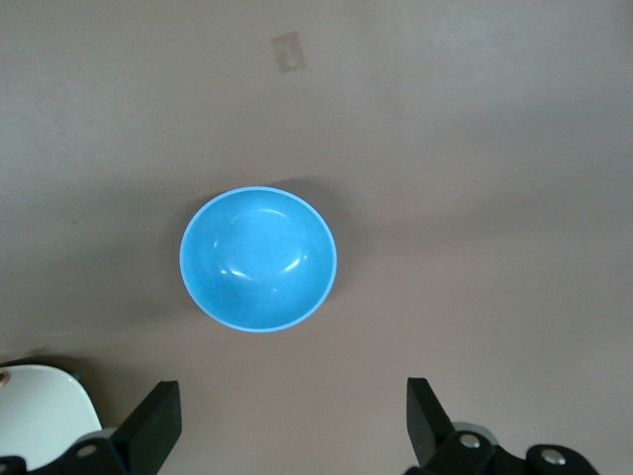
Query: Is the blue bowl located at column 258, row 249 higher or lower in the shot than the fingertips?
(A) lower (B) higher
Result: B
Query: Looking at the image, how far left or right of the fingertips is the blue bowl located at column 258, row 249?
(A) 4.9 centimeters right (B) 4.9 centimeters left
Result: B
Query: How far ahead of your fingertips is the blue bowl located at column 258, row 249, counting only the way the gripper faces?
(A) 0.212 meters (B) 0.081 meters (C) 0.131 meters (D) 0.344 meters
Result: A
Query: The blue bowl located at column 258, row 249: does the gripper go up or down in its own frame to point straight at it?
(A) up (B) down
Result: A
